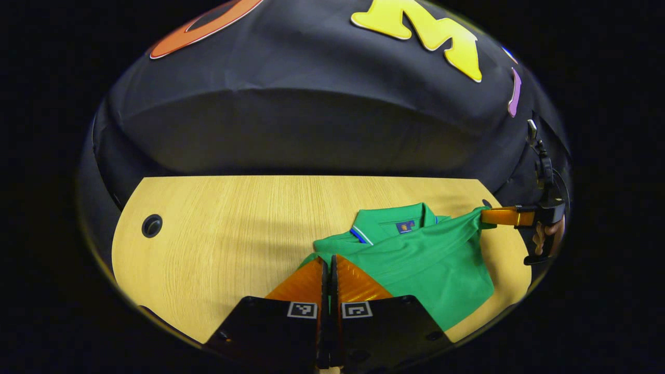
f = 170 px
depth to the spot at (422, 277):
18.6 cm.
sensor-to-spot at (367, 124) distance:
26.7 cm.
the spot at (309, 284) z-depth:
9.3 cm.
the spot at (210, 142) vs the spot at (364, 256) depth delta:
4.0 cm.
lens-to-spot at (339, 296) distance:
8.0 cm.
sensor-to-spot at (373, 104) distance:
23.6 cm.
